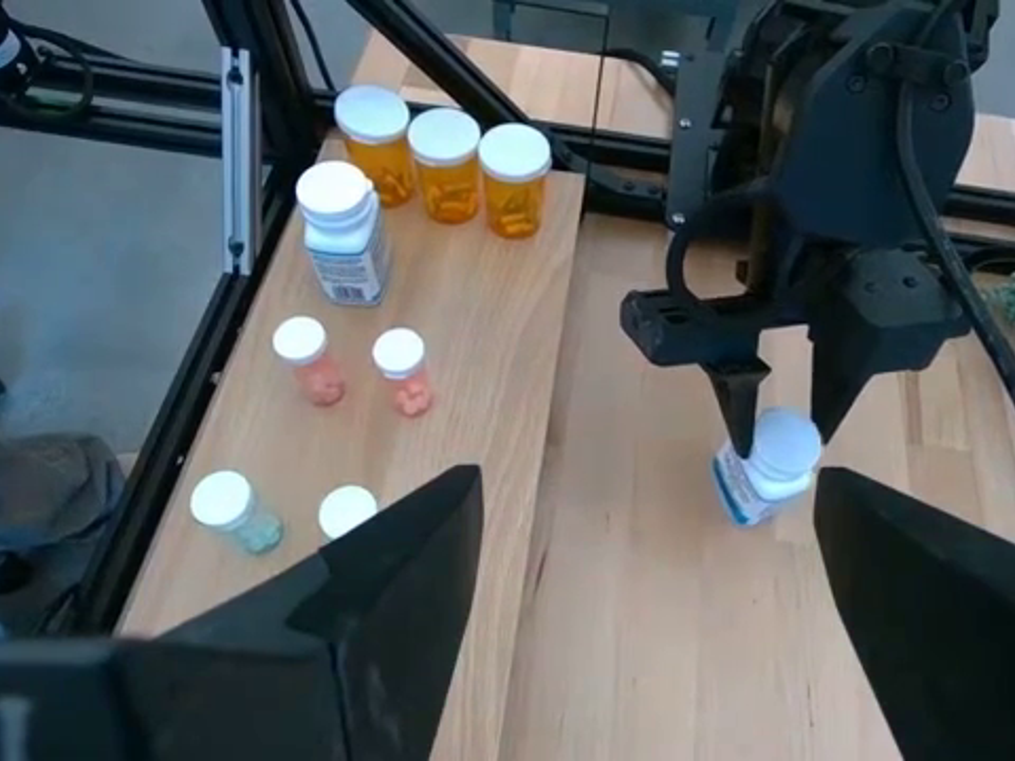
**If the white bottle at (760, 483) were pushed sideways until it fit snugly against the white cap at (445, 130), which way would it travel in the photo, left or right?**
left

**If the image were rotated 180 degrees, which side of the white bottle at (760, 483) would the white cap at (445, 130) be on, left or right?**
right

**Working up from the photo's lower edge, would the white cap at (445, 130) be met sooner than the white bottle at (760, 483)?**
no

